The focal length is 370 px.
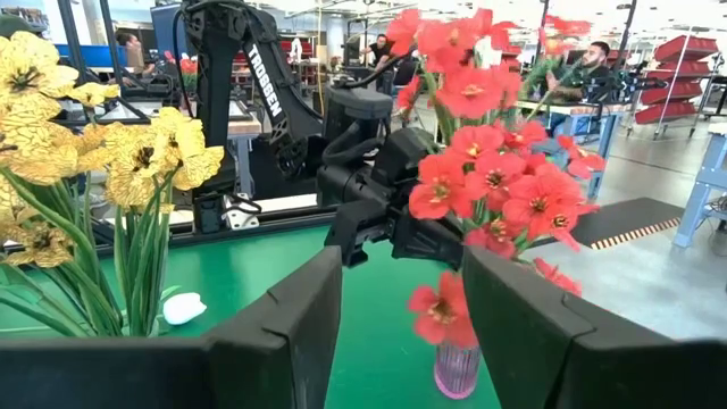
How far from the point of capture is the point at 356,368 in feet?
1.35

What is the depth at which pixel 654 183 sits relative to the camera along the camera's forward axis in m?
3.68

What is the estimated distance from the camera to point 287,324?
62 mm

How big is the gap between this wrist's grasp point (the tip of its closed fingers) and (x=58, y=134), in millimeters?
158

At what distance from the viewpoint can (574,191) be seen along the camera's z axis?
200mm

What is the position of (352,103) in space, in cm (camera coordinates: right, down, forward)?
(-0.8, -10.4, 39.0)

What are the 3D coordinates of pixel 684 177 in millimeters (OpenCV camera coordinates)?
(3423, -263, 3858)

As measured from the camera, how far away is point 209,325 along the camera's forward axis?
0.47 m

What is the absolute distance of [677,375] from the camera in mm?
42

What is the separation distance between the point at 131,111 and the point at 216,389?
6.864 ft

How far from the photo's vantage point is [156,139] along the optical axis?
0.633 feet

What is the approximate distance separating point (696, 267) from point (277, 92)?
2.87m

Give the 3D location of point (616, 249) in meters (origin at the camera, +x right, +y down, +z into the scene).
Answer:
(1.734, 0.315, 2.477)

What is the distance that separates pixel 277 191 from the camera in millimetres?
2892

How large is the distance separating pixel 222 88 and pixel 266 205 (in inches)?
13.64

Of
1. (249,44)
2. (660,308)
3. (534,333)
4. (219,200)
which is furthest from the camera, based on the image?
(660,308)

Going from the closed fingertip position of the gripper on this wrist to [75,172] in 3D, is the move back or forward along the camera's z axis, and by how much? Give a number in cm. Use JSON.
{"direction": "forward", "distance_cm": 6.2}

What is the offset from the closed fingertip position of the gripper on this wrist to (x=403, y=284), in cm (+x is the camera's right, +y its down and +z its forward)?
(5.6, 10.7, 45.8)

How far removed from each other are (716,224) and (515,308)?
3842mm

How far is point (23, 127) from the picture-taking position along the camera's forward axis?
0.495ft

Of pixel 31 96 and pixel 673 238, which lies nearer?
pixel 31 96

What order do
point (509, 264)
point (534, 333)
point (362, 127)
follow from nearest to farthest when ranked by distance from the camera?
point (534, 333) → point (509, 264) → point (362, 127)

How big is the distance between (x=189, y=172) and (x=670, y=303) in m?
2.50

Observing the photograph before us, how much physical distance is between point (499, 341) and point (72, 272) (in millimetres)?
230

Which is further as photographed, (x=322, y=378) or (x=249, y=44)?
(x=249, y=44)

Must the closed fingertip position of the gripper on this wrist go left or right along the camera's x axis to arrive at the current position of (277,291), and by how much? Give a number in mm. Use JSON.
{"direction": "left", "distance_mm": 27}

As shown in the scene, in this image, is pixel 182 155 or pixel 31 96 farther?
pixel 182 155
